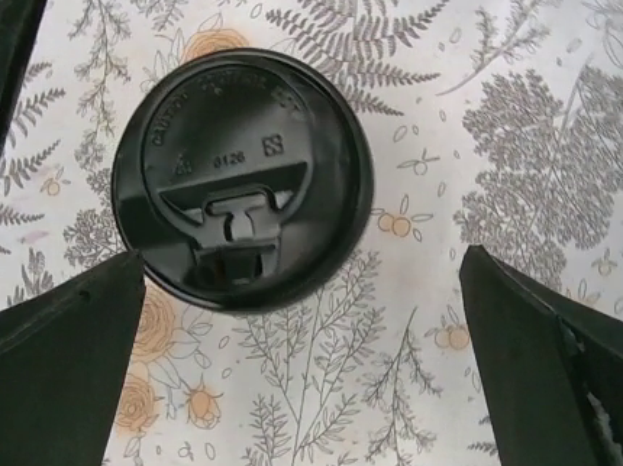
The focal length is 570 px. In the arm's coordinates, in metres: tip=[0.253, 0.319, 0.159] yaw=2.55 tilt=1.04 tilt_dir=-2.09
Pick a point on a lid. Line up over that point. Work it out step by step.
Lid: at (241, 181)
Where the gripper would land: (313, 267)
Offset right in the image ≈ -0.023 m
Offset up in the image ≈ 0.027 m
Image right, in the arm's axes = (cos(yaw), sin(yaw)) = (cos(2.55), sin(2.55)) = (-0.830, 0.558)
Image up, in the arm's axes = (-sin(yaw), cos(yaw)) = (-0.558, -0.830)
Move = offset right · image right + offset up · image up = -0.023 · (-0.830, 0.558) + 0.027 · (-0.558, -0.830) = (0.004, -0.035) m
New position = tip + move = (0.253, 0.319) + (0.004, -0.035) = (0.257, 0.284) m
Length of the move = √(0.004² + (-0.035)²) = 0.035 m
Lined up before moving (within 0.02 m)? 0.035 ≥ 0.02, so no
